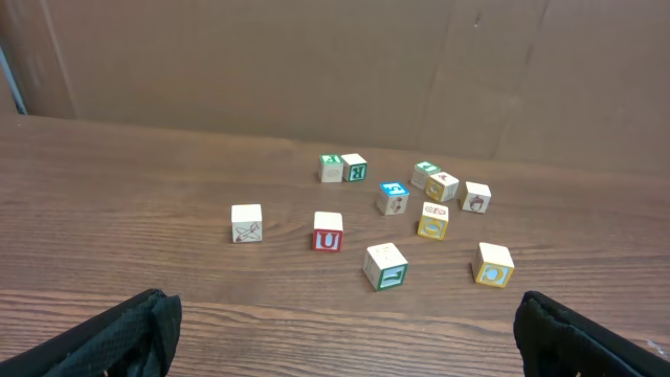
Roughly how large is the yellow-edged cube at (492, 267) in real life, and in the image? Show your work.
Physical size ≈ 4.0 cm
Opposite edges: (489, 284), (497, 246)
Size in the image = √((497 − 489)² + (284 − 246)²) = 39 px
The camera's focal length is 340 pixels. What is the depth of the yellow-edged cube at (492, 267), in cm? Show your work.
Distance from the camera = focal length × physical size ÷ size in the image = 340 × 4.0 ÷ 39 = 34.9 cm
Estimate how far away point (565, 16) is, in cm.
51.5
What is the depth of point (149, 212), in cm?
38.9
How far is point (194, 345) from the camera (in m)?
0.25
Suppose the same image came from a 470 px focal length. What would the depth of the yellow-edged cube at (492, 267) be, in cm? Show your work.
Distance from the camera = focal length × physical size ÷ size in the image = 470 × 4.0 ÷ 39 = 48.2 cm
